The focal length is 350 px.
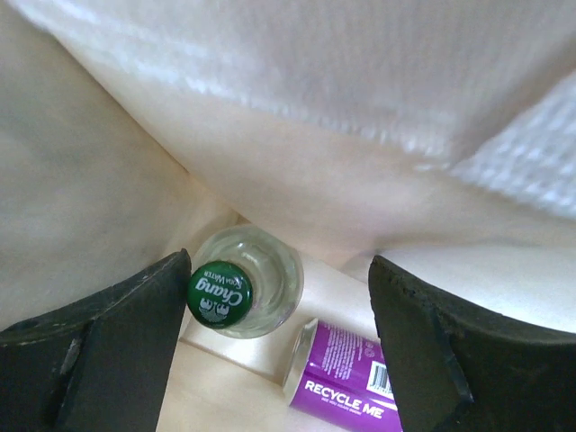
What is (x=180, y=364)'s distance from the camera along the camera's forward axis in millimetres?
255

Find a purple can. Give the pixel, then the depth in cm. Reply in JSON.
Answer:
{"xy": [337, 378], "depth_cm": 23.1}

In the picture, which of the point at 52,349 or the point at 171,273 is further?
the point at 171,273

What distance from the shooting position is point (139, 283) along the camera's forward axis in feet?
0.36

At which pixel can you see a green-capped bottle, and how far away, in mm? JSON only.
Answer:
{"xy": [236, 292], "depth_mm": 138}

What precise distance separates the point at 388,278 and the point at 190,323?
8.60 inches

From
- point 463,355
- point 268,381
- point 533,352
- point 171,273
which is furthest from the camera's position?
point 268,381

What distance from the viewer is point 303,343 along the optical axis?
0.828ft

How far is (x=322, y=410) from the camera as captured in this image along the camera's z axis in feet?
0.77

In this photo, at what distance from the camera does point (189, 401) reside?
223 mm

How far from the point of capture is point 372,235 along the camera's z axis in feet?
0.43

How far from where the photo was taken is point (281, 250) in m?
0.18

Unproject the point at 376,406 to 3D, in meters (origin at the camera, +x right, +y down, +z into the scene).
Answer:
(0.062, 0.122, 0.227)

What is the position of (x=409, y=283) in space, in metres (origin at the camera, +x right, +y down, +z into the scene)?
(0.039, 0.020, 0.109)

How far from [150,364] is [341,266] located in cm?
9.7

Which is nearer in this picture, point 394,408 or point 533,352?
point 533,352

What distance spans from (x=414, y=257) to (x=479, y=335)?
0.224ft

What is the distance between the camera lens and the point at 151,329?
0.360ft
